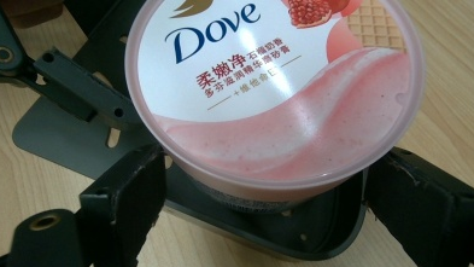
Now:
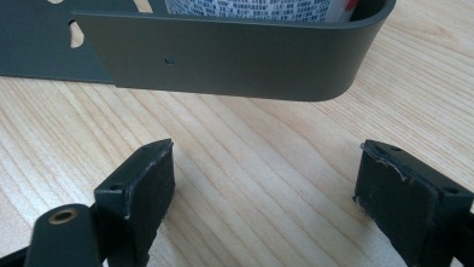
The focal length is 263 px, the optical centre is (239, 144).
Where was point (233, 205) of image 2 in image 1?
out of view
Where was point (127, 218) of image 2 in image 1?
on the gripper
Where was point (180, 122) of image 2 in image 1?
[167, 250]
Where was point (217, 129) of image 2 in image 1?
out of view
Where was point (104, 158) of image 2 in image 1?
hidden
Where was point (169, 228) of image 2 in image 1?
out of view
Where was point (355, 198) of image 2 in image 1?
on the gripper
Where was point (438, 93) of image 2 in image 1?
out of view
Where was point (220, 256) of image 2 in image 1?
out of view
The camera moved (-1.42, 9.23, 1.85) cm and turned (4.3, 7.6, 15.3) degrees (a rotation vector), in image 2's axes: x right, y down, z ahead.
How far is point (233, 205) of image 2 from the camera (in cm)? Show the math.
Same point in image 1: out of view, so can't triangulate
Estimated depth ≈ 10.2 cm
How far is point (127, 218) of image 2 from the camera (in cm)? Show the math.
Same point in image 1: it moves with the camera, so can't triangulate
Estimated depth ≈ 5.8 cm
